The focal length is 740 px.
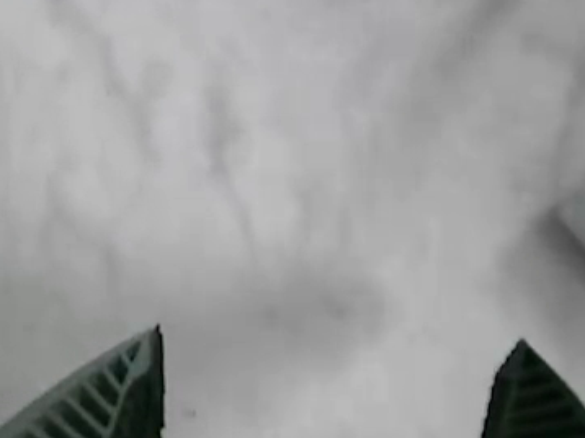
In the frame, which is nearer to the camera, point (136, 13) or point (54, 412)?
point (54, 412)

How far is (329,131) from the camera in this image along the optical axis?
0.491 feet

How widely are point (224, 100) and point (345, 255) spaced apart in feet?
0.130

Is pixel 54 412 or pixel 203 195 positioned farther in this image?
pixel 203 195

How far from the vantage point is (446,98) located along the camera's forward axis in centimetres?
14.9

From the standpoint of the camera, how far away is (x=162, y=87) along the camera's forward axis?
15.1cm

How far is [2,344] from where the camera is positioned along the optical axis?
15.0cm

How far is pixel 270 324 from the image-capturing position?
14.9cm

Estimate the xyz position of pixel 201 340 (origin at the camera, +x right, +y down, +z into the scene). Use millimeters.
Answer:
(-18, 25, 149)

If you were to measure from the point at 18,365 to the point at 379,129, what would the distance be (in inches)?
3.47

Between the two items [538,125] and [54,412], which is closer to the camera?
[54,412]

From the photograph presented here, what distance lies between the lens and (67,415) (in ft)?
0.327

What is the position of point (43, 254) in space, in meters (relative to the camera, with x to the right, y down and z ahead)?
(-0.052, 0.007, 0.151)

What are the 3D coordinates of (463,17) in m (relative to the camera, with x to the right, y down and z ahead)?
(0.033, -0.039, 0.150)

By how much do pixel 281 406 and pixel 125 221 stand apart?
4.9 centimetres

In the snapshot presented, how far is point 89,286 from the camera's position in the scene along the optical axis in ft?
0.492

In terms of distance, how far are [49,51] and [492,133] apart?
3.58 inches

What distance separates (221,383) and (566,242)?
71mm

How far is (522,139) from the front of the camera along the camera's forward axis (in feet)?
0.488

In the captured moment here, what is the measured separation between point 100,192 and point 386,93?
6.1 cm

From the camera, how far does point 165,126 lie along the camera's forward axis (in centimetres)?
15.1
